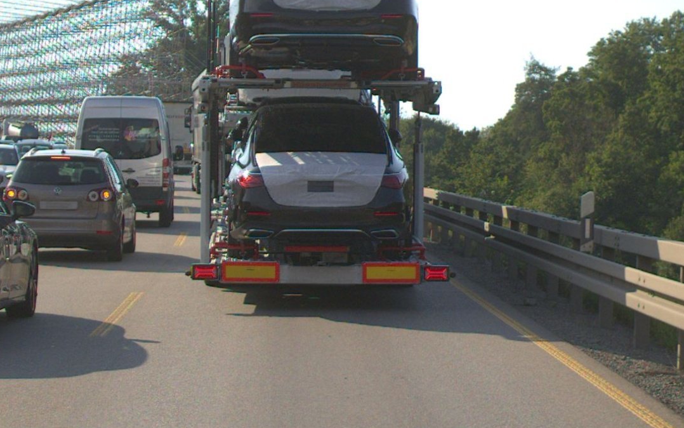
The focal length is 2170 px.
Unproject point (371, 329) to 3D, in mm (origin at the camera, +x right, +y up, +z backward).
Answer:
(264, -1011, -19265)

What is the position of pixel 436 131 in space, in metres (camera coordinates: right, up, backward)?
(1.06, 0.93, -24.44)

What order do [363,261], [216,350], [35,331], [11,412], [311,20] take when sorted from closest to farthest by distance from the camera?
[11,412] < [216,350] < [35,331] < [311,20] < [363,261]

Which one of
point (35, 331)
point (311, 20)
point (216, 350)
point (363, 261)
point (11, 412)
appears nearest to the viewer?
point (11, 412)

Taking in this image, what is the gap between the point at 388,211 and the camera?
20818mm

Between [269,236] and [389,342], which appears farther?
[269,236]

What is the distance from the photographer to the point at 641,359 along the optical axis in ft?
55.9

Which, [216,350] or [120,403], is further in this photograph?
[216,350]

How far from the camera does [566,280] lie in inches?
952

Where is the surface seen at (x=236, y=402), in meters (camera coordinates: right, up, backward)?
(-0.65, -1.16, -13.50)

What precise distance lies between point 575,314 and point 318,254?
2.71m

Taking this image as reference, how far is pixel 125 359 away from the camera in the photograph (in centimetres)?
1612

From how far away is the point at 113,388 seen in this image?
1412cm

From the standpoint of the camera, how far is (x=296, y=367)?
1581 centimetres

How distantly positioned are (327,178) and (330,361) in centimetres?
467

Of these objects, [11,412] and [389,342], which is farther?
[389,342]

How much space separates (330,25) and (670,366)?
5.76 metres

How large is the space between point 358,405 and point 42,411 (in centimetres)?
197

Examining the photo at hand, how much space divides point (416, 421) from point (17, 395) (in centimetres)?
268

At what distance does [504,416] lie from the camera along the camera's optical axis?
12986 millimetres

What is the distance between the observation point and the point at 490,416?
1297 centimetres

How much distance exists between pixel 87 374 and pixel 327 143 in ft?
20.7

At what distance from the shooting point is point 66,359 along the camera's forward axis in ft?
52.9
